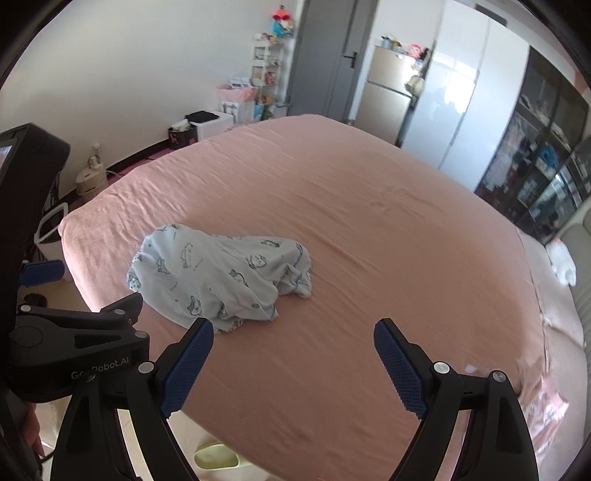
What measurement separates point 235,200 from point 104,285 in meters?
0.339

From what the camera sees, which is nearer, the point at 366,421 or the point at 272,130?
the point at 366,421

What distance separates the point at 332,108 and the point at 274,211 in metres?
2.244

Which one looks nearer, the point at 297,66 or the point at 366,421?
the point at 366,421

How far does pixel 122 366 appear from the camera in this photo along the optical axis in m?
0.079

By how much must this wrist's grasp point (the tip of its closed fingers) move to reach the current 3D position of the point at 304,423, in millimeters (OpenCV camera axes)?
(14, 177, 109)

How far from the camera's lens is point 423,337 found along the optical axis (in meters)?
0.345

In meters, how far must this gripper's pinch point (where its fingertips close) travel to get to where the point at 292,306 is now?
0.229

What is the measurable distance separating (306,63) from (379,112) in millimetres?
1109

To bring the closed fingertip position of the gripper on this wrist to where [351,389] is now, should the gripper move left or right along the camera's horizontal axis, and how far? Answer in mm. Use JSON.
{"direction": "right", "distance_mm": 81}

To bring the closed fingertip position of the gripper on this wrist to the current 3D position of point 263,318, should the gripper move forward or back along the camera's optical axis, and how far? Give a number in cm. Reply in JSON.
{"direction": "forward", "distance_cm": 18.3}

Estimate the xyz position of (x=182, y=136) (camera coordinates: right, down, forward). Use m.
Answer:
(-0.856, -0.930, 1.449)

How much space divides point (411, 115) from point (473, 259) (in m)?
1.577

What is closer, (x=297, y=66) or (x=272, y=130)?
(x=272, y=130)

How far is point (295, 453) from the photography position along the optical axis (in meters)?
0.208

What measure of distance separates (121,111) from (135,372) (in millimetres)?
1865

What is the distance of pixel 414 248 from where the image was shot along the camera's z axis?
0.501m

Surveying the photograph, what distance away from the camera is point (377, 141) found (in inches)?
40.22

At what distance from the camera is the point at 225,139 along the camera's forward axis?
747 mm

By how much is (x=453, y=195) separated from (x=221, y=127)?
5.747 feet

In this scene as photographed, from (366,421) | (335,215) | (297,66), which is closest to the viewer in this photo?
(366,421)

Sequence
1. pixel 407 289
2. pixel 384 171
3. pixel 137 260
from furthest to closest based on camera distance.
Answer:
1. pixel 384 171
2. pixel 407 289
3. pixel 137 260

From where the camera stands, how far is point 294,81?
210.2 centimetres

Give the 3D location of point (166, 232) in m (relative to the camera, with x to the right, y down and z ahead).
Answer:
(-0.209, -0.041, 0.336)

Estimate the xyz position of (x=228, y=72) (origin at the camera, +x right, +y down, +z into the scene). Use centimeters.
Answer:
(-60.0, -170.2, 154.9)

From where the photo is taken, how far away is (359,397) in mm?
269

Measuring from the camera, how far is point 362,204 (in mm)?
583
